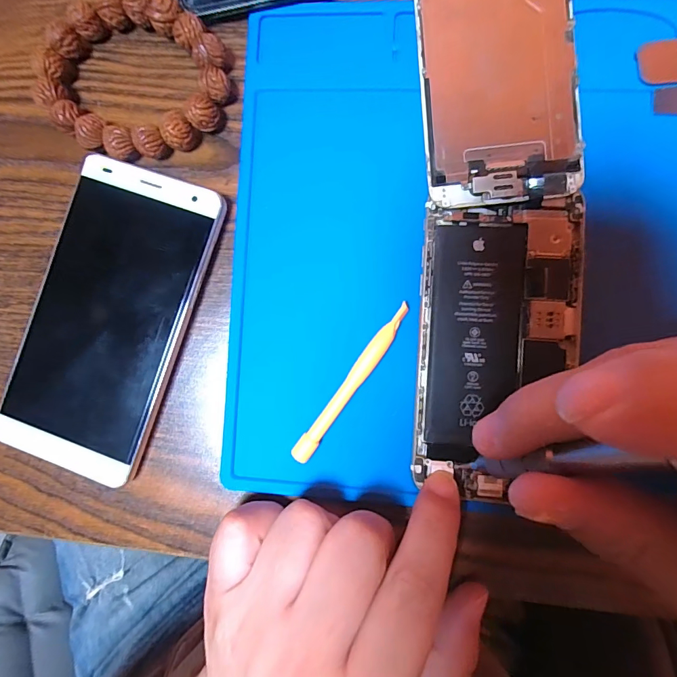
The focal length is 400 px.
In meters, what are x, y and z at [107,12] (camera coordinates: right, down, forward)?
(-0.109, -0.154, 0.182)

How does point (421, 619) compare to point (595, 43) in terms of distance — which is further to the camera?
point (595, 43)

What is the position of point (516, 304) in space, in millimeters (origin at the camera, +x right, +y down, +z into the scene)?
(77, -15, 174)

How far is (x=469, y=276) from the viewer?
6.86 inches

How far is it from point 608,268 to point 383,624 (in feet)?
0.541

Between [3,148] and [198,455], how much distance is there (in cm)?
18.3

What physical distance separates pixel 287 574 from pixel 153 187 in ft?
0.566

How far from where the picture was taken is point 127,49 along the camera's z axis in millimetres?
192

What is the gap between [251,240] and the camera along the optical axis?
0.607 ft

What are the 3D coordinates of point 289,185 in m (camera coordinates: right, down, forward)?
(-0.023, -0.073, 0.187)

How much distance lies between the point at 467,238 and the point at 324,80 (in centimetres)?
10.1

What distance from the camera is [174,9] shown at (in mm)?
176

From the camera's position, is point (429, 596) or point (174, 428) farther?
point (174, 428)

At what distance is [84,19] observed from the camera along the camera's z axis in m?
0.180

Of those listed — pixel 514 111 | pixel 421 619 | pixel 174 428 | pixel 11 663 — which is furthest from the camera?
pixel 11 663

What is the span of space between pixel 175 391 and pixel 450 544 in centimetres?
13.5

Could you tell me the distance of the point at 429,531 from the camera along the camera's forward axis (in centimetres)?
15.0

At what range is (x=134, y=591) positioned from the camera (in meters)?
0.392

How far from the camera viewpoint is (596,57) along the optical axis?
0.170m

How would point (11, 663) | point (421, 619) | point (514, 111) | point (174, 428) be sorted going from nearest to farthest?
point (421, 619), point (514, 111), point (174, 428), point (11, 663)

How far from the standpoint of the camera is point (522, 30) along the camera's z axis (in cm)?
16.6

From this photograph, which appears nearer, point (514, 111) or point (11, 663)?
point (514, 111)

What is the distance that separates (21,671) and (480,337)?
576 millimetres
